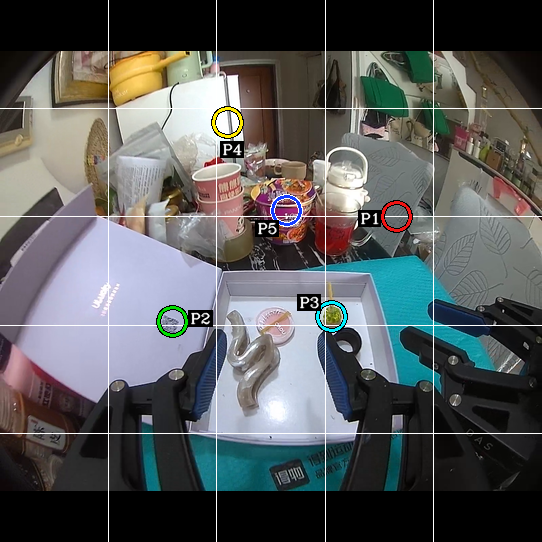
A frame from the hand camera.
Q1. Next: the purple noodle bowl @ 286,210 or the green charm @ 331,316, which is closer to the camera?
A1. The green charm.

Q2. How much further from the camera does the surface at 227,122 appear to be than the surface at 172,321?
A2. 43.9 centimeters.

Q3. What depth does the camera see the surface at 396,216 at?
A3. 56.0 centimeters.

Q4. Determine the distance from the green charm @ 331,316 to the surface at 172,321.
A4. 20.4 centimeters.

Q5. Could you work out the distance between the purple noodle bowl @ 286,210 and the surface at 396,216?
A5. 42.8 centimeters.

